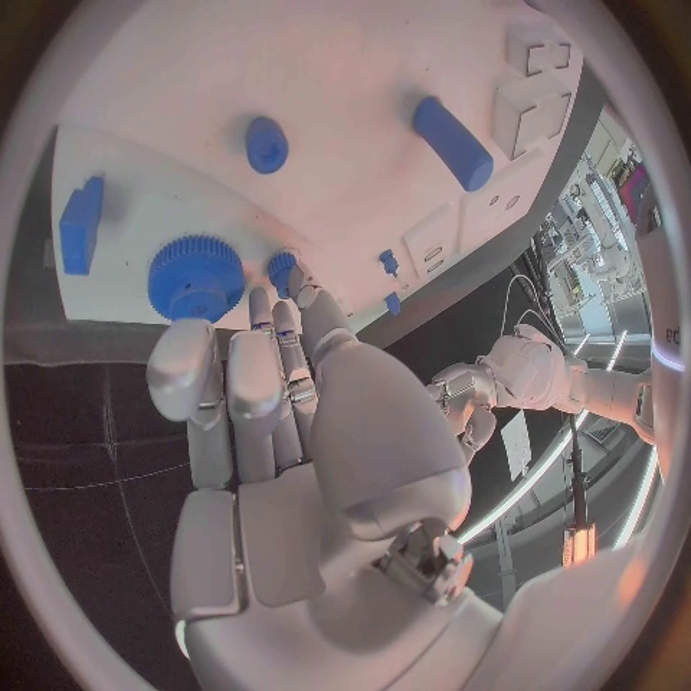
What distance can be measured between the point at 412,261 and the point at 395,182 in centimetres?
11.9

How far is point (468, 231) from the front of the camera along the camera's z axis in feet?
0.641

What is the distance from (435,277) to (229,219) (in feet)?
1.008

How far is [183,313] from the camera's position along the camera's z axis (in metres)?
0.092

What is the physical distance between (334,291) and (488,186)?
0.180m

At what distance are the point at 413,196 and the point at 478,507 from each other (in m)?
1.329

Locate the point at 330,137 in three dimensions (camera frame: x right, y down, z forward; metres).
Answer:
(-0.004, -0.074, 0.068)

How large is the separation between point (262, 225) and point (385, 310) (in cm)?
27.0

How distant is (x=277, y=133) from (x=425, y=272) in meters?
0.247

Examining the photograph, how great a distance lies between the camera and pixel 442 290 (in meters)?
0.387

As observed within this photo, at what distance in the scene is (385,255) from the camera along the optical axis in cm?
18.0

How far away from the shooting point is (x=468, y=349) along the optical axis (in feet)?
2.139

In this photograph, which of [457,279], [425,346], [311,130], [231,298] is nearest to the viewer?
[311,130]

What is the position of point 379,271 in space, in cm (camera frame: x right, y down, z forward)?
(4.6, -6.6, 21.1)

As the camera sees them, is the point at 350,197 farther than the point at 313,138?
Yes

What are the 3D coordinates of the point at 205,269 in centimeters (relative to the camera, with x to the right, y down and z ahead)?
(-7.2, -3.2, 8.7)

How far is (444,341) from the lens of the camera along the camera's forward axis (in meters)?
0.679

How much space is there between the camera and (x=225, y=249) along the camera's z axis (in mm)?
94

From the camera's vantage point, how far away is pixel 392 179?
3.98 inches

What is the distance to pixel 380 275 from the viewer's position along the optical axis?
221mm

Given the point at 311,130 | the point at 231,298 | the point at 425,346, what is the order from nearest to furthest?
the point at 311,130, the point at 231,298, the point at 425,346

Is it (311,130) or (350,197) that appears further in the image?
(350,197)

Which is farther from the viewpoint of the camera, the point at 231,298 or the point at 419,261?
the point at 419,261
